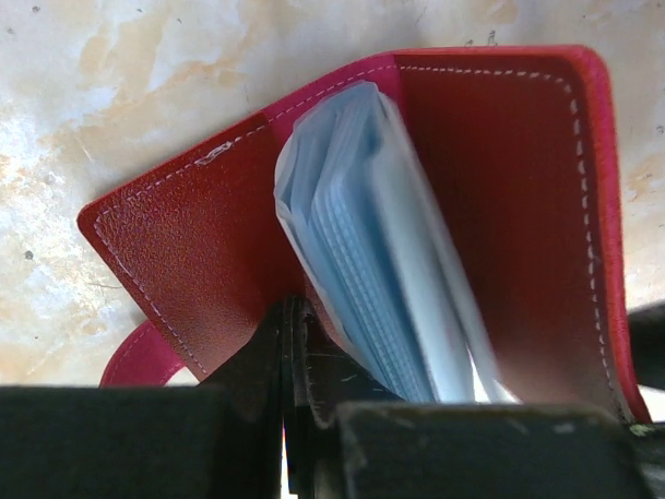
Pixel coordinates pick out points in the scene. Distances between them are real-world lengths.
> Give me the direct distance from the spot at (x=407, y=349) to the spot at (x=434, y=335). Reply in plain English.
As the crow flies, the spot at (x=407, y=349) to the spot at (x=434, y=335) is 7 millimeters.
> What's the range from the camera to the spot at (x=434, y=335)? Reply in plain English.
By my estimate, the spot at (x=434, y=335) is 110 millimeters from the camera.
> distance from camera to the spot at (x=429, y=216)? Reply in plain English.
Along the camera's viewing axis, the spot at (x=429, y=216) is 111 millimeters out.
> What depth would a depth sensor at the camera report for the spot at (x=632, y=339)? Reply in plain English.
In camera coordinates, the spot at (x=632, y=339) has a depth of 106 millimeters.
